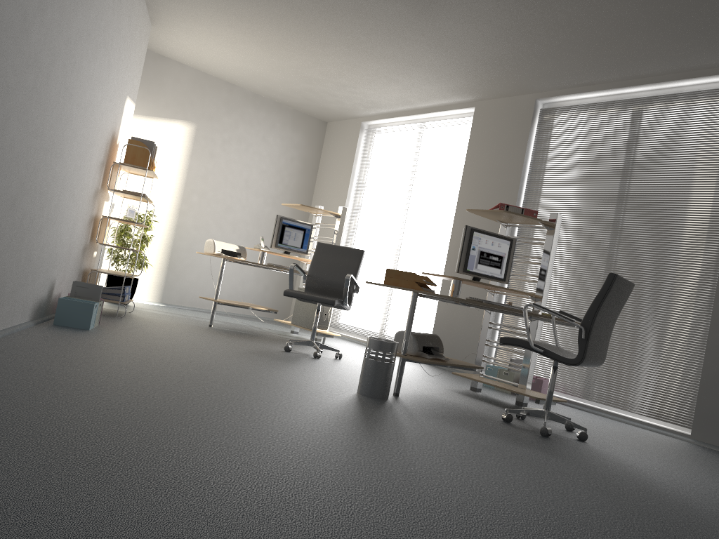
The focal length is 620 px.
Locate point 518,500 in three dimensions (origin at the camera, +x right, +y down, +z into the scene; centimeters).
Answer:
(59, 86, 233)

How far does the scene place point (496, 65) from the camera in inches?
232

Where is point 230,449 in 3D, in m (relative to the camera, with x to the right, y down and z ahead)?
(-0.47, 0.65, 2.26)

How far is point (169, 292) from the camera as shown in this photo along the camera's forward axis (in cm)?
786

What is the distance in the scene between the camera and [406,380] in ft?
17.0

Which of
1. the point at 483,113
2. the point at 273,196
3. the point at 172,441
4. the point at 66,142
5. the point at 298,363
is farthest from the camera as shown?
the point at 273,196

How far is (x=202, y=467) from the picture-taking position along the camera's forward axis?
201 centimetres

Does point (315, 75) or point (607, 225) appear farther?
point (315, 75)

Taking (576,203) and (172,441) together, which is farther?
(576,203)

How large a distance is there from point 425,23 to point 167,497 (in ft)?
15.2

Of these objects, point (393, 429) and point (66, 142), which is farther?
point (66, 142)

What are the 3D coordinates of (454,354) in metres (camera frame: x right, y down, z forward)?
(1.01, 0.91, 6.62)

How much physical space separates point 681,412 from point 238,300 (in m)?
5.56

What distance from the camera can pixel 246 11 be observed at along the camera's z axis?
5759 millimetres

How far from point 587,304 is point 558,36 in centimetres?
234

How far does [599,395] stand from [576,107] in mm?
2760

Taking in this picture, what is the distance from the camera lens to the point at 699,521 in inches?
99.4

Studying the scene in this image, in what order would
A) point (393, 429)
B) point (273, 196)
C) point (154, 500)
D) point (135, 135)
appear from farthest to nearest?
point (273, 196) > point (135, 135) > point (393, 429) > point (154, 500)

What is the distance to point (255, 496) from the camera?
184 cm

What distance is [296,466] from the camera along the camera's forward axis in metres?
2.21

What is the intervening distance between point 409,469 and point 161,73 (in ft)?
21.4

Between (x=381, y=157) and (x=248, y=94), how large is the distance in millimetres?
1962

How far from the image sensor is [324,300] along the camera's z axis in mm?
5391
